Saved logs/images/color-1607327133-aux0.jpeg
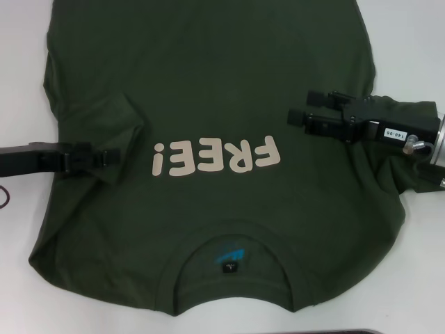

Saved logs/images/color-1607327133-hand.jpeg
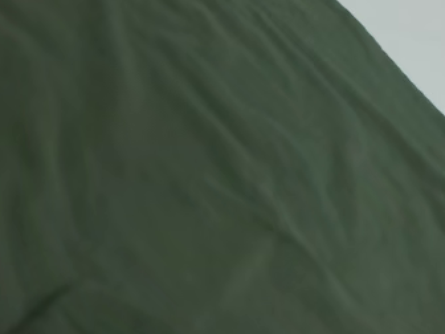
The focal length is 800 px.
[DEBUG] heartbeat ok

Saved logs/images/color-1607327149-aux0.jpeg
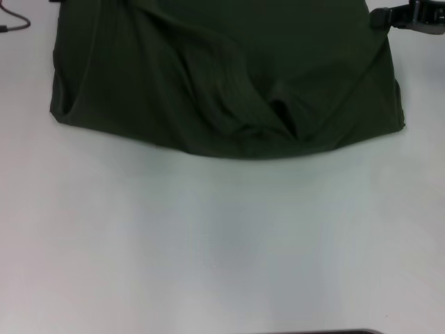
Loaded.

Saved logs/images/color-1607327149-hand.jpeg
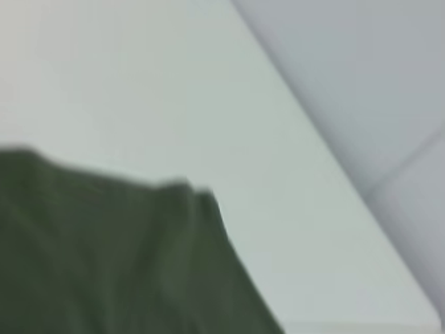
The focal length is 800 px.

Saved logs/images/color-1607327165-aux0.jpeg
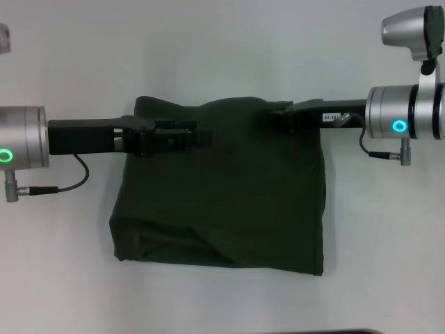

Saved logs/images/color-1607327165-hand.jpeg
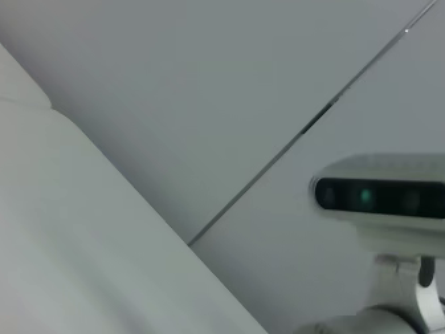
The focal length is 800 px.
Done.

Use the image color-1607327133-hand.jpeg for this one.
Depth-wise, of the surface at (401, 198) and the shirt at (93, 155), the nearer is the shirt at (93, 155).
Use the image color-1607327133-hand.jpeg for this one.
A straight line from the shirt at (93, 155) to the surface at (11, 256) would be 0.074 m long.
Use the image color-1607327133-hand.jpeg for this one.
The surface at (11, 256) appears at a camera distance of 0.249 m.
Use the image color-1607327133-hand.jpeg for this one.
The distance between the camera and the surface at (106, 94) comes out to 0.352 m.
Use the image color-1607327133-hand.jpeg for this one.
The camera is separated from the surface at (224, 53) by 0.453 m.
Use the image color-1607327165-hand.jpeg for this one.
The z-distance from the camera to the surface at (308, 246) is 0.849 m.
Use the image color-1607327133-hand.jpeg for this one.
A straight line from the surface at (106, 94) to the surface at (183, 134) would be 0.039 m long.
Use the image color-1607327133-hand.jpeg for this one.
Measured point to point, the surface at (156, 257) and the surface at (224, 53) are 0.190 m apart.
